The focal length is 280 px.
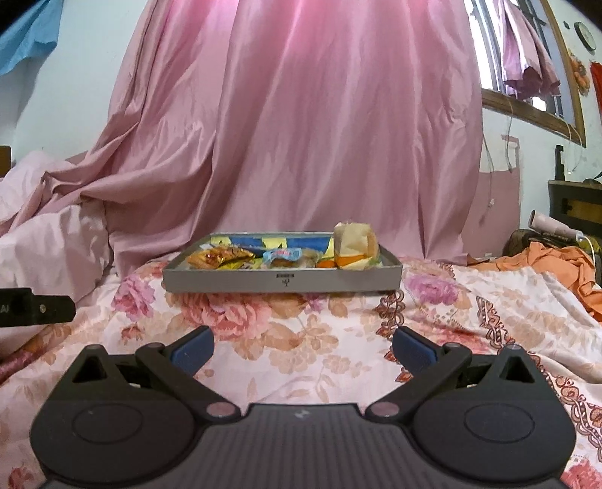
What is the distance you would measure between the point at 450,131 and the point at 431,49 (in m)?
0.282

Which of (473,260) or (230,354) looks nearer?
(230,354)

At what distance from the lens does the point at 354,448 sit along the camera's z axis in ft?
0.143

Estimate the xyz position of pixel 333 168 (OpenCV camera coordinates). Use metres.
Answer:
(0.069, -0.216, 0.617)

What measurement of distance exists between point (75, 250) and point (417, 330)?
1.883ft

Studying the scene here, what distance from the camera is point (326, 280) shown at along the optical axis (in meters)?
0.366

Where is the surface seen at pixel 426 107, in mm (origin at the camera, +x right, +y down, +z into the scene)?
(350, -443, 652)

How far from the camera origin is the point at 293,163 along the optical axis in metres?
0.645

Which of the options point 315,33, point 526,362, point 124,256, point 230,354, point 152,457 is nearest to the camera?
point 152,457

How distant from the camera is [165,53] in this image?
0.487m

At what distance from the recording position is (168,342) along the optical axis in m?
0.348

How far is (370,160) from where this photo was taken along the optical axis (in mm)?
644

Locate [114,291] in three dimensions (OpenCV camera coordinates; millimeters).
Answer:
(-358, 56, 438)

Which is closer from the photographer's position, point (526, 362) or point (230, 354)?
point (526, 362)

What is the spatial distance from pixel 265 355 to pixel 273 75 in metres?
0.683

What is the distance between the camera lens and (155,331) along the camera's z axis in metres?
0.371

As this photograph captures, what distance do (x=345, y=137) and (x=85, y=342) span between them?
0.659 meters

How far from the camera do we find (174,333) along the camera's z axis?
1.203 feet

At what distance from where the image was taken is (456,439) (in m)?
0.041

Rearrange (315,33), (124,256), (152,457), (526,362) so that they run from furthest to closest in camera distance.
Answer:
(315,33) > (124,256) > (526,362) > (152,457)

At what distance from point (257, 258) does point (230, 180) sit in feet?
0.966

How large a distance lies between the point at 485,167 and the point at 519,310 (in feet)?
1.874

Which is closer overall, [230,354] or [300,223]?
[230,354]
